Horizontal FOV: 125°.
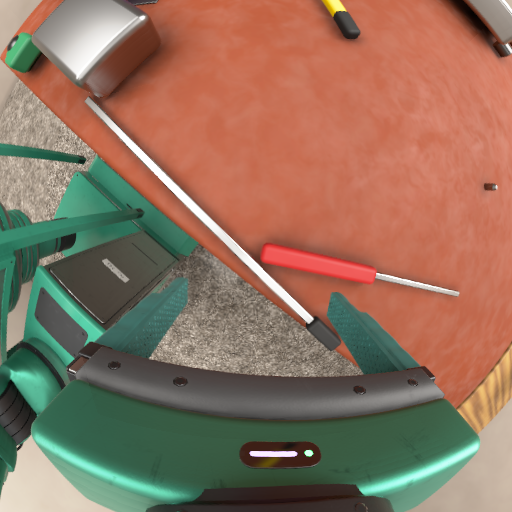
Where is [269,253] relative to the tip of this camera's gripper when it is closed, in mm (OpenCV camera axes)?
(15, -41, 105)

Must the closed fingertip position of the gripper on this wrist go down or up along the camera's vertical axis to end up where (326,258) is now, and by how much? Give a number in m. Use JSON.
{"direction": "up", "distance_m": 0.034}

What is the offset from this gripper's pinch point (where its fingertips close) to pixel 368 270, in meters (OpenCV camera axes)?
(0.163, -0.016, 0.113)

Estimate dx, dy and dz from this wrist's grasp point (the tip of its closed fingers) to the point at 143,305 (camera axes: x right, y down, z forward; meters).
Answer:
(-0.074, -0.007, -0.071)

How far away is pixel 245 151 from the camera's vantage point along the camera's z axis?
30.1 cm

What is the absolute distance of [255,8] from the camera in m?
0.236

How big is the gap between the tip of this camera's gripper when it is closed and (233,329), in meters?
1.071

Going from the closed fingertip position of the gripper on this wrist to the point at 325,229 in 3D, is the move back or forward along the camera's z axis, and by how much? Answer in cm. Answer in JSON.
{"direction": "forward", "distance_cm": 12.2}

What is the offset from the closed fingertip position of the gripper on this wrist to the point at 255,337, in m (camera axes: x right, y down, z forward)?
(-0.006, 0.406, 1.015)

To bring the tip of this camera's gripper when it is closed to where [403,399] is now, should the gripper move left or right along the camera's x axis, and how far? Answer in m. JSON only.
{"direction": "right", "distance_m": 0.046}

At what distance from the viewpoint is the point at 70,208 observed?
0.827m

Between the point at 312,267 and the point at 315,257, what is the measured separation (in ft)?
0.047

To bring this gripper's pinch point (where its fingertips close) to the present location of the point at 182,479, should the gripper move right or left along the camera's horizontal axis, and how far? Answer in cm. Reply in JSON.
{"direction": "left", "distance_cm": 1.8}

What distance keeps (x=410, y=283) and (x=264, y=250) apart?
0.260 meters

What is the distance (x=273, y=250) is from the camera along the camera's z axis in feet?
1.015

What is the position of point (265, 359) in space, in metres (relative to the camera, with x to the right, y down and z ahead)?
(0.055, 0.596, 1.256)

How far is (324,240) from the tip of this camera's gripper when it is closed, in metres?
0.170

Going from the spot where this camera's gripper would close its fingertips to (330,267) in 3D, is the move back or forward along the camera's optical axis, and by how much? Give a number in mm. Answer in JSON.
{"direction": "forward", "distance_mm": 110}

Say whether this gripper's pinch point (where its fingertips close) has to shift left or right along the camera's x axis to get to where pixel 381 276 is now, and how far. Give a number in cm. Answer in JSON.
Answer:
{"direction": "right", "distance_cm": 19.7}

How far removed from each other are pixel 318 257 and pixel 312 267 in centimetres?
1.6
